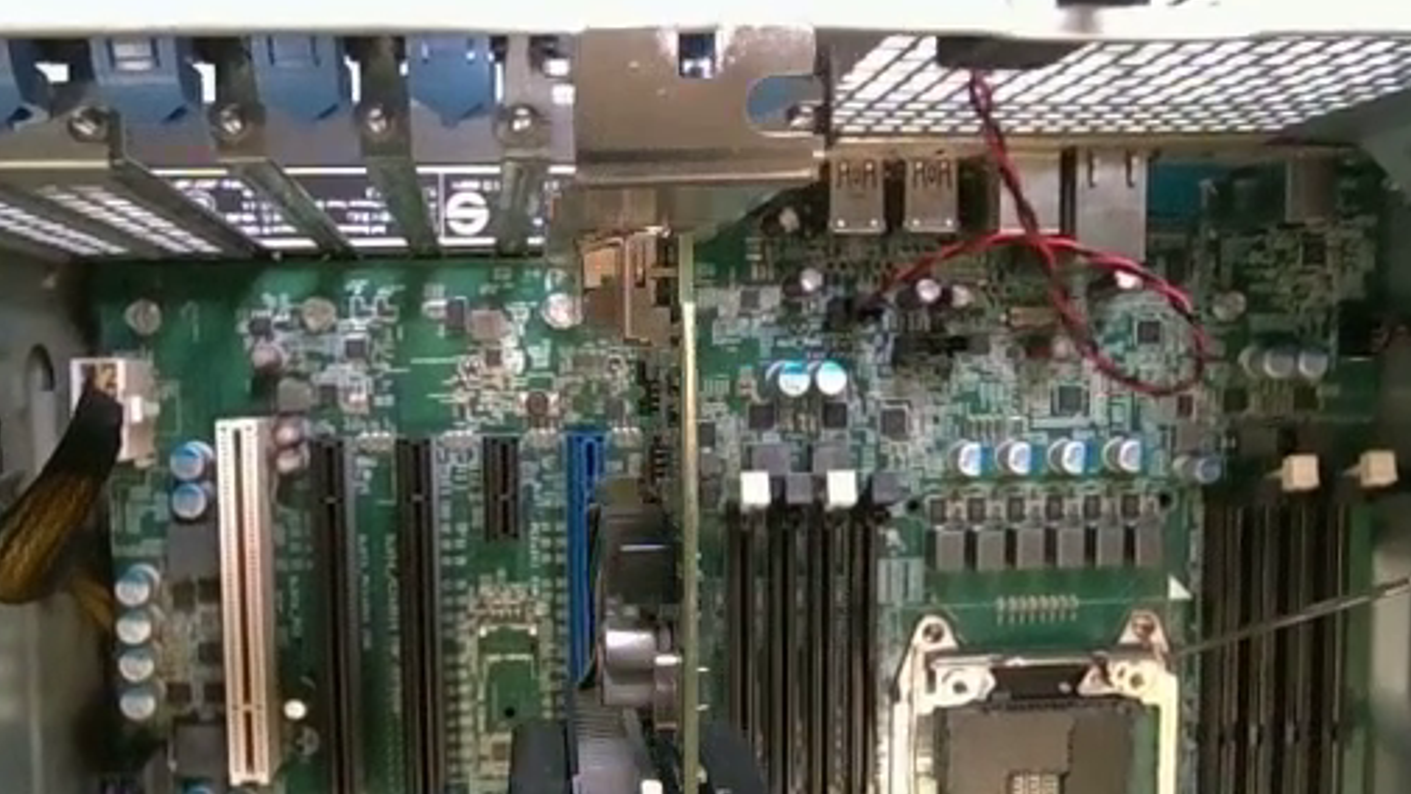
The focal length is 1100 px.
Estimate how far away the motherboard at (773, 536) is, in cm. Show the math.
Physical size ≈ 31.2 cm
Edge pixels: (110, 523), (1348, 548)
Size in pixels = sqrt((1348 - 110)^2 + (548 - 523)^2) = 1238 px
Depth = focal length * physical size / size in pixels = 1100 * 31.2 / 1238 = 27.7 cm
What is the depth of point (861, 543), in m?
0.271
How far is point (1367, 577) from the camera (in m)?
0.285
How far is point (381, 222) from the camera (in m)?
0.219
